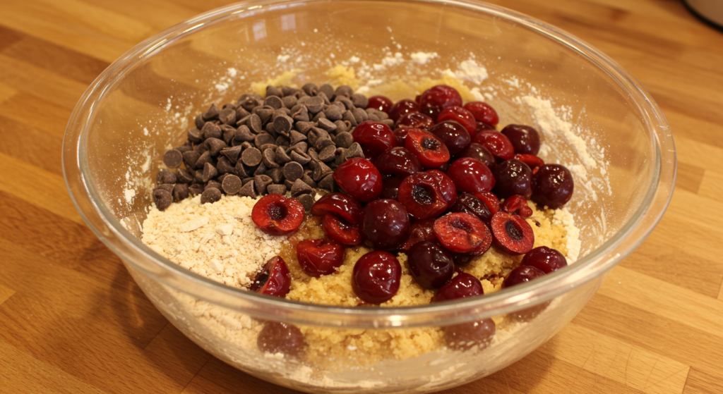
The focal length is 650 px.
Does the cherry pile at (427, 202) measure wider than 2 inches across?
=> yes
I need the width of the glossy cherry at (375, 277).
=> 0.8 inches
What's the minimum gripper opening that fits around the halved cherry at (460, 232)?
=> 0.9 inches
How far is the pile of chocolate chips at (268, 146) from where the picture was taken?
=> 12.1 inches
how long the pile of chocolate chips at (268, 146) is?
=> 4.5 inches
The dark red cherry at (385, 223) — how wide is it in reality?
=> 0.8 inches
